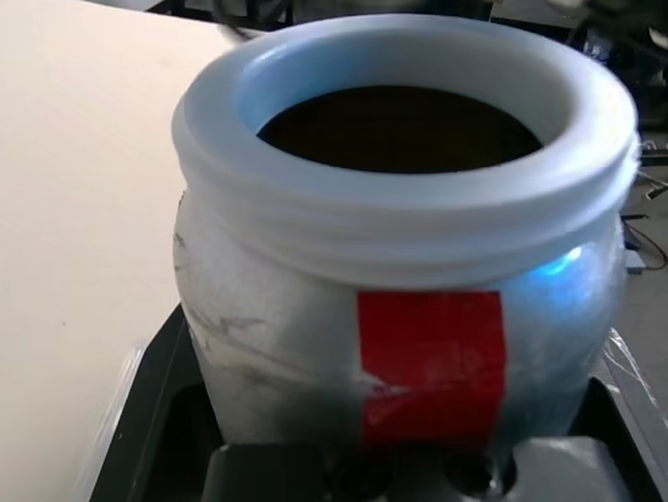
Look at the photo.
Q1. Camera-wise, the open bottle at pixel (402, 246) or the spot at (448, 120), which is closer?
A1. The open bottle at pixel (402, 246).

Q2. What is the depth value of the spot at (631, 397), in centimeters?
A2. About 7.9 cm.

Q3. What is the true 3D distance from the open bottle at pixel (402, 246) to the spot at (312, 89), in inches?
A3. About 1.6 in.

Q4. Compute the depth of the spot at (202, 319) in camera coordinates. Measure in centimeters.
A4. About 6.9 cm.

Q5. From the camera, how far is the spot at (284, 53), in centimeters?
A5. About 7.8 cm.

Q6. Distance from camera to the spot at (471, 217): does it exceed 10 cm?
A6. No.

